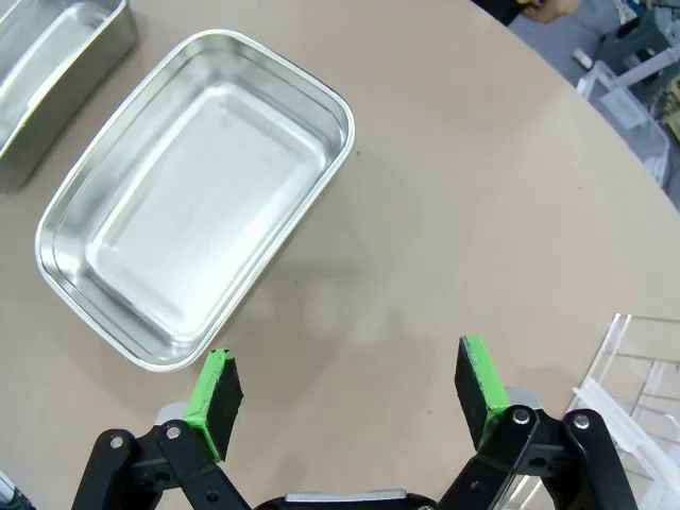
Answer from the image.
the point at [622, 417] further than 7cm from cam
Yes
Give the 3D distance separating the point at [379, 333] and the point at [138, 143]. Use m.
0.208
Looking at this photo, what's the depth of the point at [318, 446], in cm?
24.1
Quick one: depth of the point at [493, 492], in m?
0.068
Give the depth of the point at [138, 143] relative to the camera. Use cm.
22.9
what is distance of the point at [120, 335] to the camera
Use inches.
7.5
